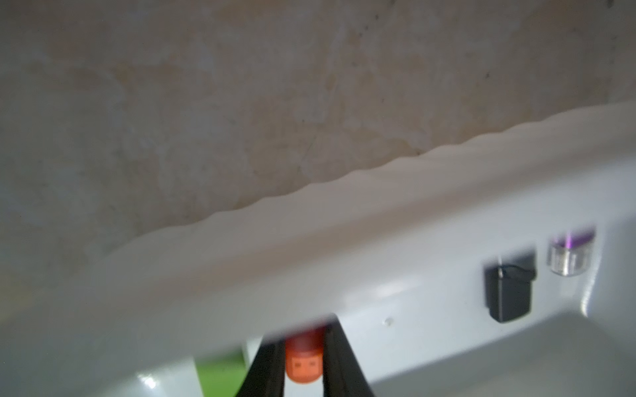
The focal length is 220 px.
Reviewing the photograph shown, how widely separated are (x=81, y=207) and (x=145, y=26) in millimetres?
58

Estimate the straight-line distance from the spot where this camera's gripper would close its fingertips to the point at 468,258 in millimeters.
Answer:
73

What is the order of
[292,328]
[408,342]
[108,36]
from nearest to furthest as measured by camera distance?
[108,36], [292,328], [408,342]

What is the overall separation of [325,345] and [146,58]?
0.344 ft

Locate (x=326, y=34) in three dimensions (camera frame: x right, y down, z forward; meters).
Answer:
(0.004, -0.049, 0.071)

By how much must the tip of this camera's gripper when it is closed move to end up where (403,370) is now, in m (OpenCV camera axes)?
(0.046, 0.031, 0.017)

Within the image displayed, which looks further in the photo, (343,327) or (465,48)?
(343,327)

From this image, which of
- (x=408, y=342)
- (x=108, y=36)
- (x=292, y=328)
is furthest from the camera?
(x=408, y=342)

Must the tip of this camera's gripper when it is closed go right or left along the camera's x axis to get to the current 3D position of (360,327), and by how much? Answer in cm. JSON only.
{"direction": "right", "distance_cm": 2.1}

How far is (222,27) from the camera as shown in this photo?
0.220ft

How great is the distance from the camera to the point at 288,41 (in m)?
0.070

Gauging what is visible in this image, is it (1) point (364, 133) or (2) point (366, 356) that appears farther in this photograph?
(2) point (366, 356)

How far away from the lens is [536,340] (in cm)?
12.1

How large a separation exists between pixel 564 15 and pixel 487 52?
0.031 m

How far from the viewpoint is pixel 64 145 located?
0.227ft

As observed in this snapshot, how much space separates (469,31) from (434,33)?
0.013 m

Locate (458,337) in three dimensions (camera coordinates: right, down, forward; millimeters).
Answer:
(73, 66, 112)

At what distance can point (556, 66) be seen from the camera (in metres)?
0.084

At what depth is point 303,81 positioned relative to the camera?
7.4 cm

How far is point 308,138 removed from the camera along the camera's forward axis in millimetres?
78

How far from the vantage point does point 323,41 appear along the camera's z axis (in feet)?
0.235

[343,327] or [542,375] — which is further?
[542,375]

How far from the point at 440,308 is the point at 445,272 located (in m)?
0.019

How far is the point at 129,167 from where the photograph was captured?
0.073 meters

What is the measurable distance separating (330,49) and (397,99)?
2.8 centimetres

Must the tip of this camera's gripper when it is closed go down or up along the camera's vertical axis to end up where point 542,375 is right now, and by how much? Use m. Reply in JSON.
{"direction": "down", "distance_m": 0.040}

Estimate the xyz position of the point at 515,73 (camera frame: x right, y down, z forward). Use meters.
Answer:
(0.076, -0.044, 0.083)
